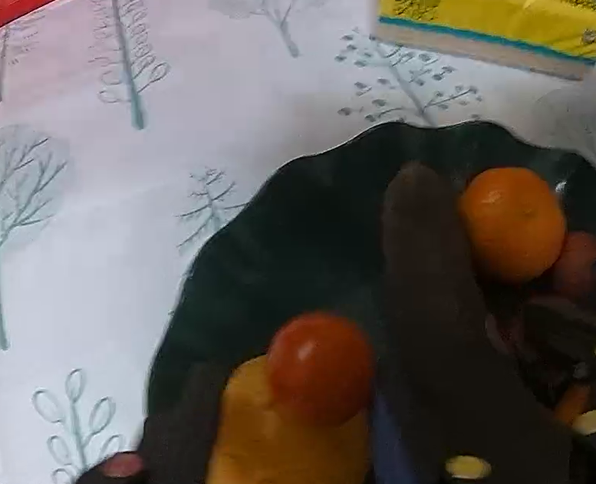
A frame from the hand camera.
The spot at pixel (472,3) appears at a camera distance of eight inches.
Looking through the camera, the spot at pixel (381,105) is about nine inches away.
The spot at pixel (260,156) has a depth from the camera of eight inches.
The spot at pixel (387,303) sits six inches from the camera.
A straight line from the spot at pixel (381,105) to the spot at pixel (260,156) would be three inches long.
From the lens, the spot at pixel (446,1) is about eight inches away.
